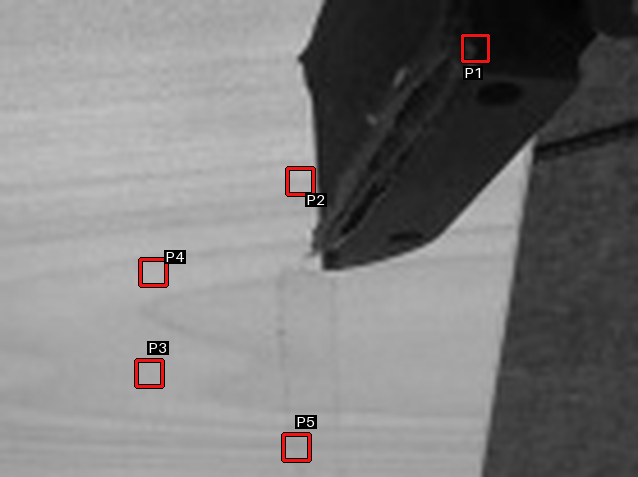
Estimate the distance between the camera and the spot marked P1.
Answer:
0.070 m
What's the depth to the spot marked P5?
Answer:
0.199 m
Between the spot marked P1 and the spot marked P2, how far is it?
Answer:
0.088 m
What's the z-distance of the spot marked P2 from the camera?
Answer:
0.158 m
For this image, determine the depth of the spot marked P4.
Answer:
0.168 m
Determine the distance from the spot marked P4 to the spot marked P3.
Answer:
0.025 m
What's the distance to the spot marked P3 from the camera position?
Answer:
0.184 m
